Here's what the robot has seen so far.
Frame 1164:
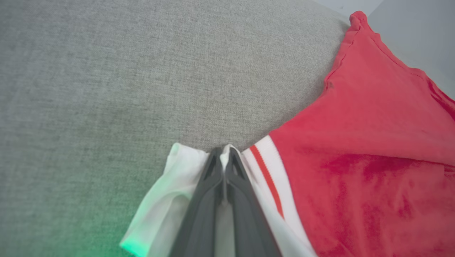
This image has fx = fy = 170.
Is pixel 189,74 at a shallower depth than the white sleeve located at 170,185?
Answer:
no
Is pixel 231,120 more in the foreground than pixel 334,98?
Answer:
yes
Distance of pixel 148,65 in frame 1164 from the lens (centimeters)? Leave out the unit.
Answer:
10.7
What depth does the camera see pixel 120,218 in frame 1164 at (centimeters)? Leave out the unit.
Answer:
7.6
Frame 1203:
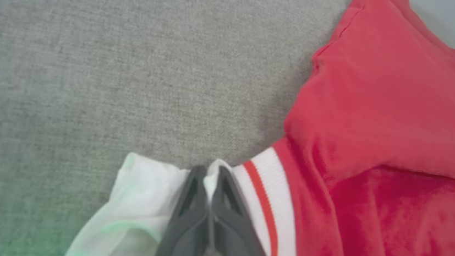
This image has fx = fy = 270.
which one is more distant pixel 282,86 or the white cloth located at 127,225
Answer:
pixel 282,86
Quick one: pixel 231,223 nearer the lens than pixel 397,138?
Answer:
yes
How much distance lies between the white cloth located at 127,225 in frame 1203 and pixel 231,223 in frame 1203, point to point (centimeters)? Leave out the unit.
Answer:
3.0
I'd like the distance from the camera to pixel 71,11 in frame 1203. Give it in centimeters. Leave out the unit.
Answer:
10.7
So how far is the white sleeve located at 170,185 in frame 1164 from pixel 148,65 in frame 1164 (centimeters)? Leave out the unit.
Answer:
7.4
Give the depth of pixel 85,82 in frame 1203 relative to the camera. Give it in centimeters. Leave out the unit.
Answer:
9.7
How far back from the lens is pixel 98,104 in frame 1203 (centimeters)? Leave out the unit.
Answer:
9.6
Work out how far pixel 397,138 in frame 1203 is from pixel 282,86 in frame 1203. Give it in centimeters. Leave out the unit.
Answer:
6.5
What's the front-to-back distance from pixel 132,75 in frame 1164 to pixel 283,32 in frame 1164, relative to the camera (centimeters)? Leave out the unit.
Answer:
5.7
